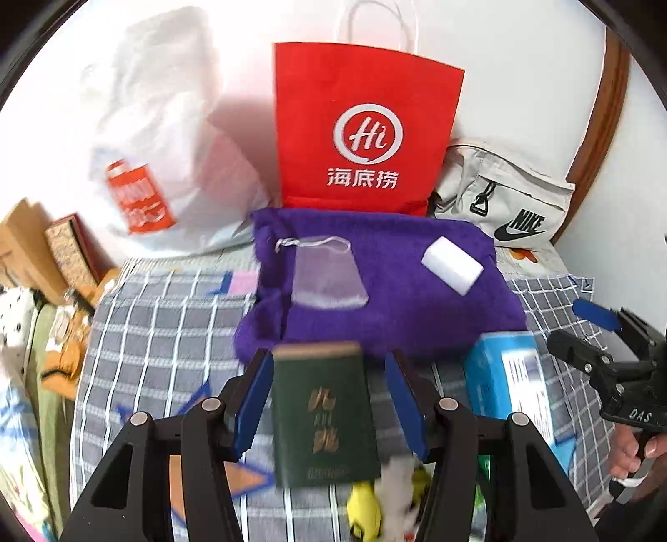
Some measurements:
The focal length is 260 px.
From the viewpoint of this photo, pixel column 148, row 241 is 28.1 centimeters away.
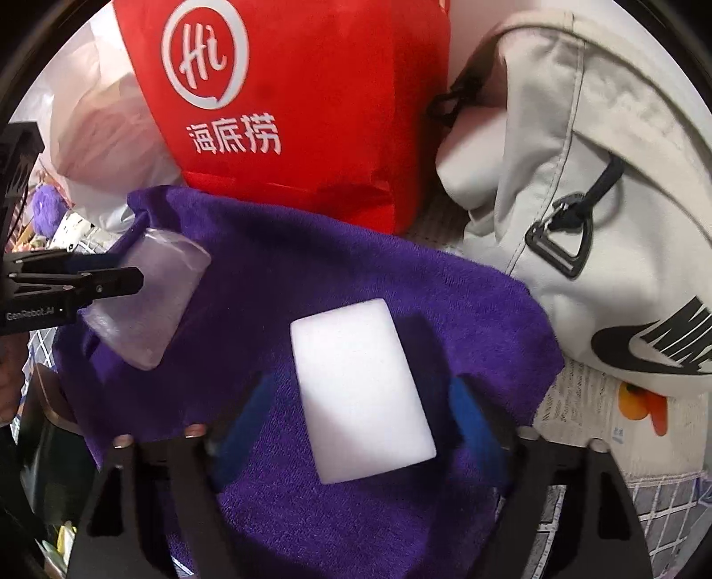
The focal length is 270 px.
From the viewpoint of this photo, pixel column 513, row 99 is 8.2 centimeters away.
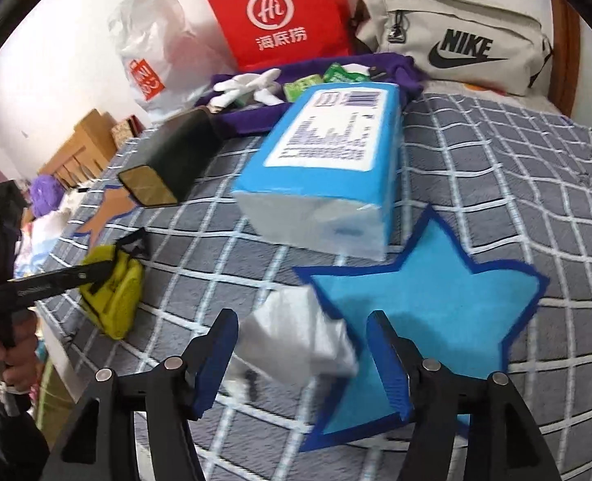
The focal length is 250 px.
From the viewpoint of this photo, pixel column 314, row 441 is 9.7 centimeters away.
